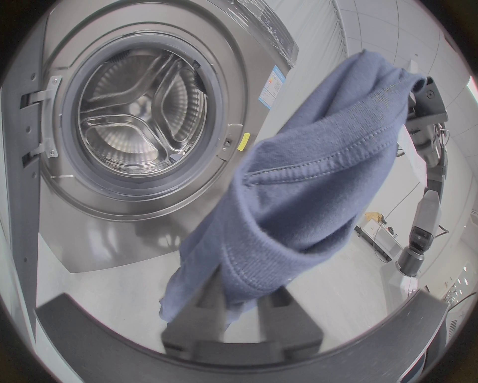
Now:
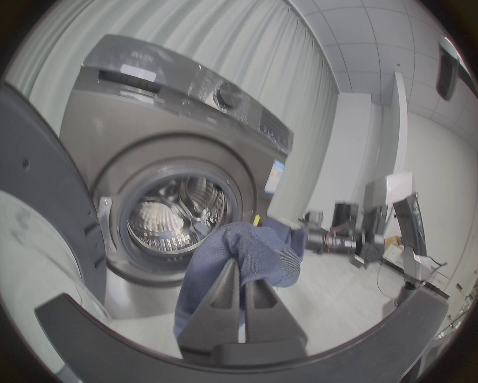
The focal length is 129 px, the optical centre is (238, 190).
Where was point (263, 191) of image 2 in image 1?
[257, 99]
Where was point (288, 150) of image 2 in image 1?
[291, 61]
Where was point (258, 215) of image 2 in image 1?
[247, 134]
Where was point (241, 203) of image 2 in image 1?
[228, 105]
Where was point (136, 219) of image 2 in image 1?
[100, 144]
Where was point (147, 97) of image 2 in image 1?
out of view
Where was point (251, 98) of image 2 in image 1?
out of view
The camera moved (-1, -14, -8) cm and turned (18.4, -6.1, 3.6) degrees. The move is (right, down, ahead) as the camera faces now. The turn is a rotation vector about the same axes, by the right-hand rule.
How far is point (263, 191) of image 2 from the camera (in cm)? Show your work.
In image 1: (257, 99)
Lens distortion: too large to triangulate
Estimated depth ≈ 42.4 cm
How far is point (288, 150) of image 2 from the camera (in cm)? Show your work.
In image 1: (291, 61)
Lens distortion: too large to triangulate
Estimated depth ≈ 41.3 cm
